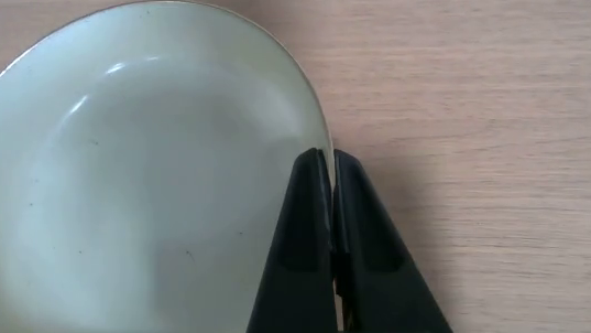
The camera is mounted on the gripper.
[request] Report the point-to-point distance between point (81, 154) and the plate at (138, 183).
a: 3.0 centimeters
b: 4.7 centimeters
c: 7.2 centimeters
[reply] a
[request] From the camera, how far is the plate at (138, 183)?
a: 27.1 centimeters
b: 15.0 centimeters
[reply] b
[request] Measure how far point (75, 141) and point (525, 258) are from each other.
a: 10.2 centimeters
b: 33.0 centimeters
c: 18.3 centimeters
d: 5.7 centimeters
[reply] c
